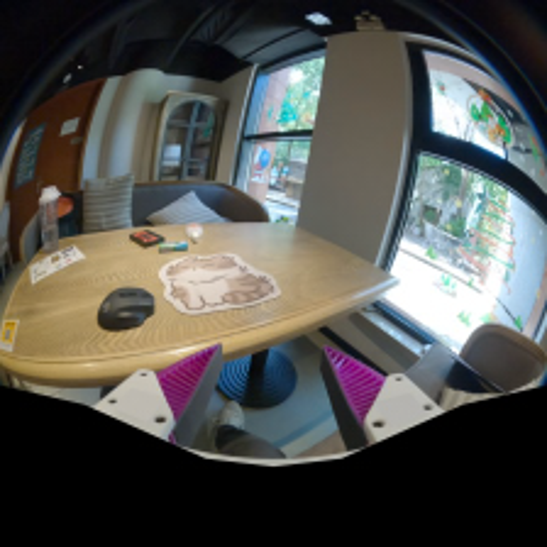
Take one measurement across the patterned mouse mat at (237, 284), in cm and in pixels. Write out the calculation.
Actual size ≈ 25.0 cm
Edge pixels: (164, 284), (277, 284)
Apparent size = 277 - 164 = 113 px
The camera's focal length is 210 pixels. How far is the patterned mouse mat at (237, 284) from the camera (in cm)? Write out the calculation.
Depth = focal length * actual size / apparent size = 210 * 25.0 / 113 = 46.5 cm
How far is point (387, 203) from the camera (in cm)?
102.0
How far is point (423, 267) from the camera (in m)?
1.027
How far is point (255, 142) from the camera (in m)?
2.046
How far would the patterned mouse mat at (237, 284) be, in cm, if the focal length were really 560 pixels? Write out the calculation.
Depth = focal length * actual size / apparent size = 560 * 25.0 / 113 = 123.9 cm
